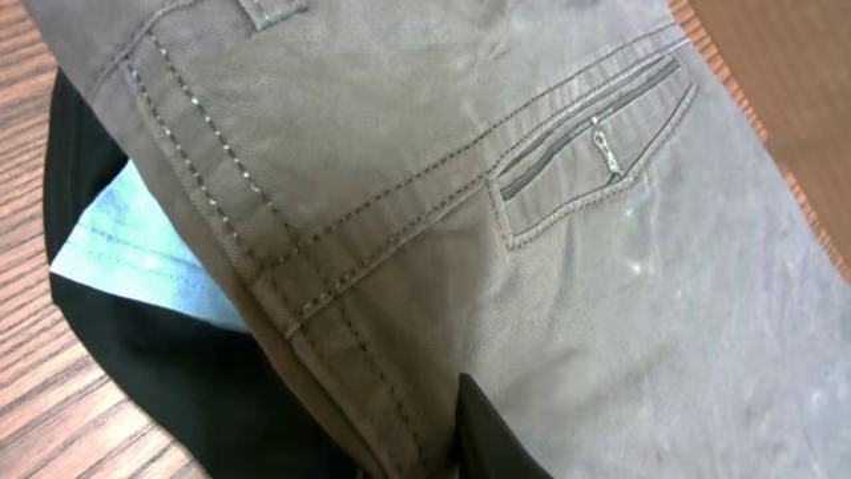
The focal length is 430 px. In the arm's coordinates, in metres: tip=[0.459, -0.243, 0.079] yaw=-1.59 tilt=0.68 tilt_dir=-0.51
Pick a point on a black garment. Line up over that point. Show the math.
Black garment: at (158, 359)
Spot straight below the gripper: (373, 369)
Error right in the picture ~ -0.064 m
Error up in the picture ~ 0.002 m
Picture right, in the arm's axes = (cos(yaw), sin(yaw)) = (cos(-1.59), sin(-1.59)) = (-0.019, -1.000)
Picture up, in the arm's axes = (-sin(yaw), cos(yaw)) = (1.000, -0.019)
Move = error right * picture right + error up * picture up = -0.064 * (-0.019, -1.000) + 0.002 * (1.000, -0.019) = (0.003, 0.064) m
Goal = tip + move = (0.459, -0.243) + (0.003, 0.064) = (0.462, -0.179) m
Length of the move = sqrt(0.003**2 + 0.064**2) = 0.064 m
Already lined up (within 0.02 m)? 0.064 >= 0.02, so no
